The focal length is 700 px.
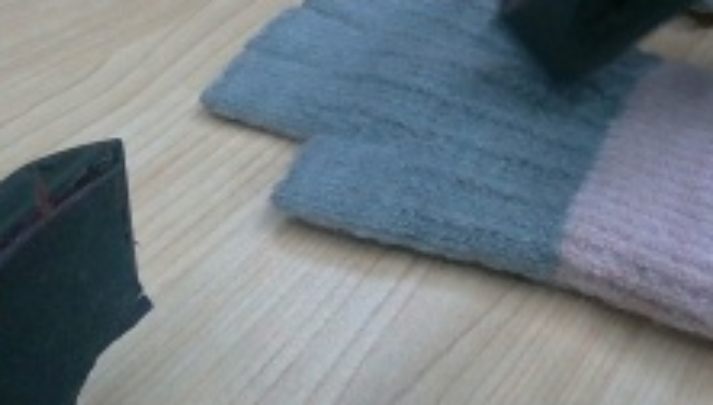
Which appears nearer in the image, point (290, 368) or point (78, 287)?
point (78, 287)

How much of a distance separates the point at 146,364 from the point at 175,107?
3.21 inches

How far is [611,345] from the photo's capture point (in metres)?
0.142

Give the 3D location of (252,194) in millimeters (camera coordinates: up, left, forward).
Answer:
(2, 25, 173)

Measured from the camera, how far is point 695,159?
16.0 cm

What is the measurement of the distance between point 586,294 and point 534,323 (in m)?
0.014

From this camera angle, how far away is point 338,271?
0.156 meters

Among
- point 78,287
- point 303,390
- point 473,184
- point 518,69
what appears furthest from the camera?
point 518,69

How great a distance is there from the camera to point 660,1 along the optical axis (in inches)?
5.59

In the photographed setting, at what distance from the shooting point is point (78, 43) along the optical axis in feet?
0.720

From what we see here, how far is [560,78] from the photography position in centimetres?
15.9

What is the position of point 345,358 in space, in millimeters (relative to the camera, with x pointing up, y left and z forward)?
(-31, 2, 141)

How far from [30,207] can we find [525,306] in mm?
105

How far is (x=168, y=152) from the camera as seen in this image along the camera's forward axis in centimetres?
18.4

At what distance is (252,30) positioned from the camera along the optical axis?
0.223 m

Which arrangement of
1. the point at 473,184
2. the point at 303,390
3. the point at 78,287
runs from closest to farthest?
the point at 78,287
the point at 303,390
the point at 473,184

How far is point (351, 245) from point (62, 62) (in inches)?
4.51

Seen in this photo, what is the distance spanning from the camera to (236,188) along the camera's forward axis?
17.5cm

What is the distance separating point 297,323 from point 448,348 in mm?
31

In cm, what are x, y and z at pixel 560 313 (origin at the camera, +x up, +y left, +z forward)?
(-2.3, -4.3, 14.7)

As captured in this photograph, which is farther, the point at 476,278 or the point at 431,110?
the point at 431,110

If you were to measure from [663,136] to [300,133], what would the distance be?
91 mm
